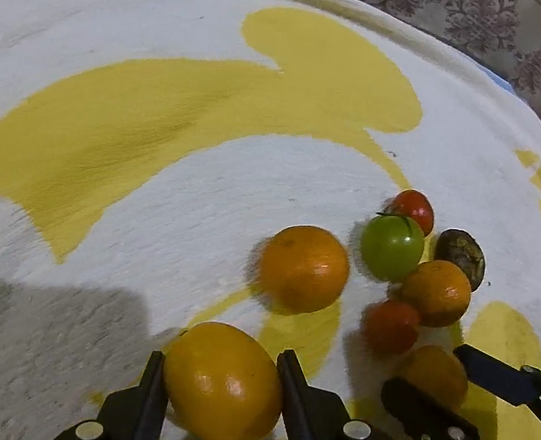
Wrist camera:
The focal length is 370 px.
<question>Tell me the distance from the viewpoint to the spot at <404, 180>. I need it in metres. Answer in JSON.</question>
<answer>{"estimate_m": 0.229}</answer>
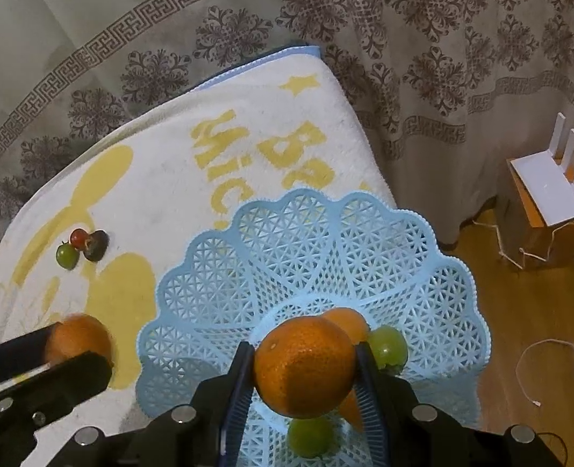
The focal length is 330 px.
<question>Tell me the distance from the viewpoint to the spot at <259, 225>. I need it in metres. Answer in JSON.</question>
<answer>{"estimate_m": 0.238}</answer>
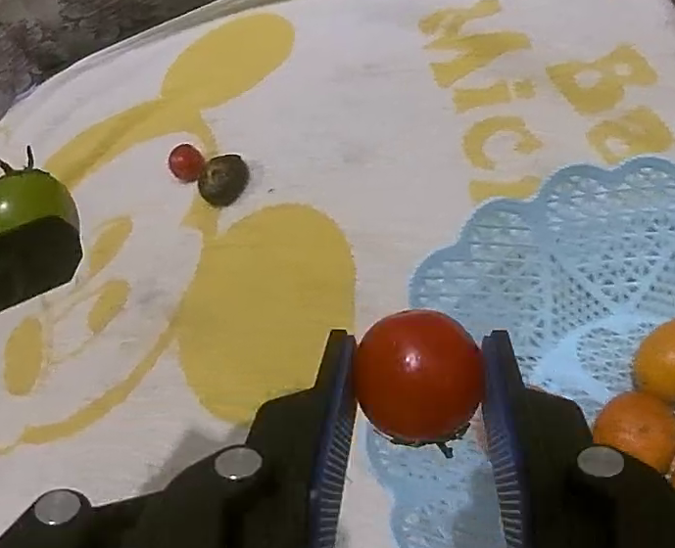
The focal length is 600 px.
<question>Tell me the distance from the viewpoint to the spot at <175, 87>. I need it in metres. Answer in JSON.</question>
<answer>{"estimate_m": 0.559}</answer>
